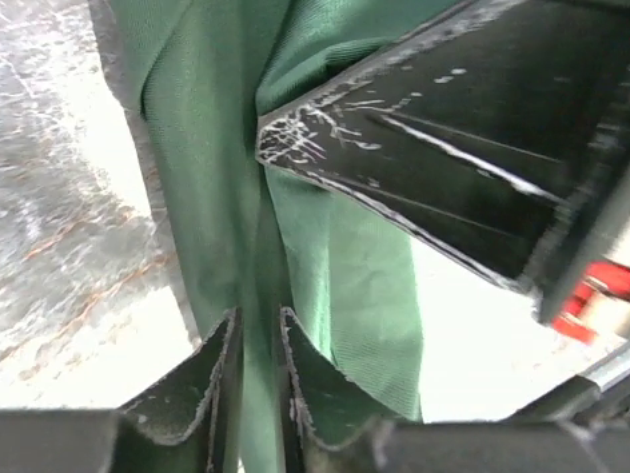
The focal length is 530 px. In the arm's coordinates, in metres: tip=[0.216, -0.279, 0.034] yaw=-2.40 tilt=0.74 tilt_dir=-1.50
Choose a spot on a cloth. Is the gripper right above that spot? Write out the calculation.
Cloth: pixel (235, 20)
Spot straight below the gripper: (227, 298)
Error right in the picture ≈ 0.004 m
Error up in the picture ≈ 0.080 m
Picture right, in the arm's axes = (cos(yaw), sin(yaw)) = (cos(-2.40), sin(-2.40)) = (-0.737, -0.675)
Picture up, in the arm's axes = (-sin(yaw), cos(yaw)) = (0.675, -0.737)
Move = error right · picture right + error up · picture up = 0.004 · (-0.737, -0.675) + 0.080 · (0.675, -0.737) = (0.051, -0.062) m
New position = tip + move = (0.216, -0.279) + (0.051, -0.062) = (0.267, -0.341) m
Distance to move = √(0.051² + (-0.062)²) = 0.080 m
Lined up (within 0.02 m)? 0.080 ≥ 0.02, so no
